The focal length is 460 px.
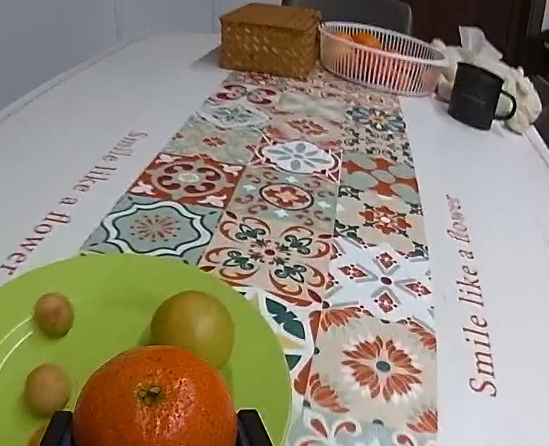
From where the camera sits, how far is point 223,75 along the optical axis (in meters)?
0.76

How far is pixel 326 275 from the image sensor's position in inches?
14.25

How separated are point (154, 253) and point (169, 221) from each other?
0.05 metres

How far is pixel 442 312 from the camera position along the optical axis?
1.137ft

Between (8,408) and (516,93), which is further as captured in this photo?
(516,93)

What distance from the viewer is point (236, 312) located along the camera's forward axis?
11.34 inches

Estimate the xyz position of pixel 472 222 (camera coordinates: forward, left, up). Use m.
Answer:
(0.468, -0.216, 0.008)

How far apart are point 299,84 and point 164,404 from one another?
722 millimetres

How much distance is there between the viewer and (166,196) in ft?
1.39

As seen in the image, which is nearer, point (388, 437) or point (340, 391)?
point (388, 437)

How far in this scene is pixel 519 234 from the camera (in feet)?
1.54

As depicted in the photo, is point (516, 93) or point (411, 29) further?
point (411, 29)

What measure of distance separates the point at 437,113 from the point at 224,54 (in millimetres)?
375

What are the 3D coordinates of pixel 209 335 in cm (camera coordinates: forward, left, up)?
(24.1, 3.4, -6.0)

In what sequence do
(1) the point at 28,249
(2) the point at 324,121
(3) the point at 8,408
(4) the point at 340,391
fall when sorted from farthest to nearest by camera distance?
1. (2) the point at 324,121
2. (1) the point at 28,249
3. (4) the point at 340,391
4. (3) the point at 8,408

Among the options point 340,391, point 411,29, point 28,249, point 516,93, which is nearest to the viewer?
point 340,391

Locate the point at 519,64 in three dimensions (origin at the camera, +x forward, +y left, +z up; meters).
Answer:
(1.916, -1.220, 0.787)

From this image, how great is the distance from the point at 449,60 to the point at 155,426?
0.88 m

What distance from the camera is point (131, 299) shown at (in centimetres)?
29.6

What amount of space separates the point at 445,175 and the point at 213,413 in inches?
20.38

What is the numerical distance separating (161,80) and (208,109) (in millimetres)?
153

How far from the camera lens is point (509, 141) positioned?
2.345 ft

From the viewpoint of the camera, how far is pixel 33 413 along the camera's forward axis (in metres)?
0.22
